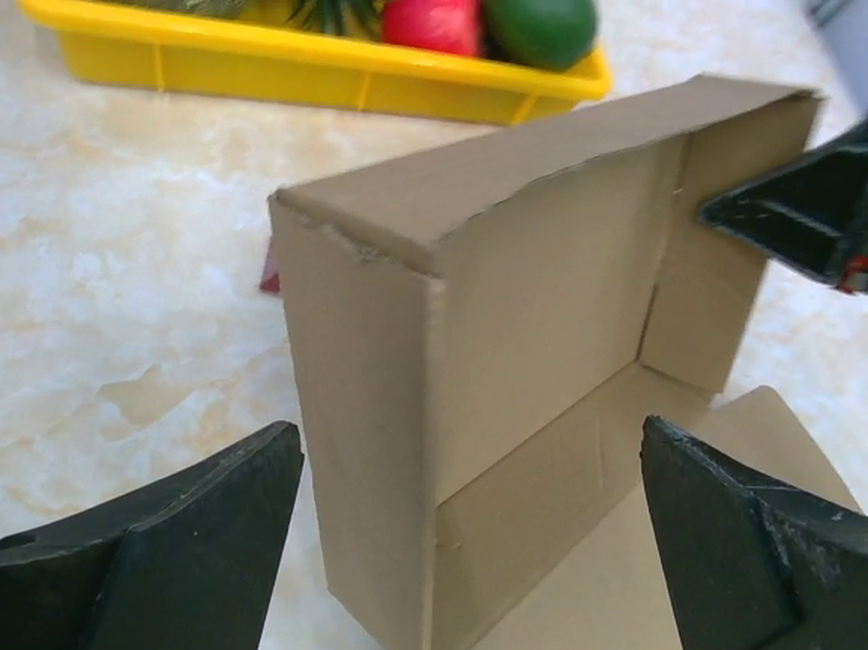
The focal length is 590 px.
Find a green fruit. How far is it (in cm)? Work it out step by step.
Position in the image: (548, 33)
Opposite edges: (493, 33), (595, 33)
Apparent size = 595 - 493 = 102 px
Actual size ≈ 7.0 cm
Distance = focal length · actual size / apparent size = 590 · 7.0 / 102 = 40.5 cm
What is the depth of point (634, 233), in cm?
31.7
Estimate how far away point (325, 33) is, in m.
0.399
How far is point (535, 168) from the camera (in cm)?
16.6
